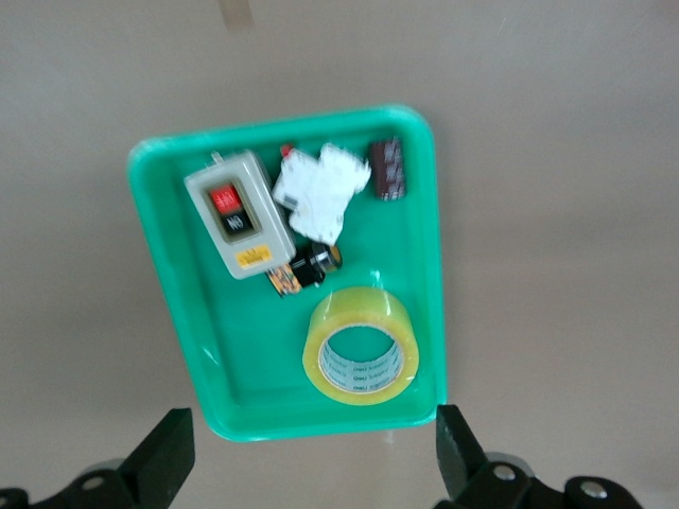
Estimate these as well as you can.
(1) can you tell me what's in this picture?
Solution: a green tray on a greyish surface holds a roll of clear yellowish tape, a grey switch box, a crumpled white item, a dark cylinder and some battery-like items, with two black gripper fingers at the bottom.
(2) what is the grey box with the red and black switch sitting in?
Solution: it's in the green tray.
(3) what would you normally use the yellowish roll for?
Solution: sealing boxes or sticking things together
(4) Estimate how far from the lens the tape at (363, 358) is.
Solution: The tape at (363, 358) sits about 45.1 centimetres away.
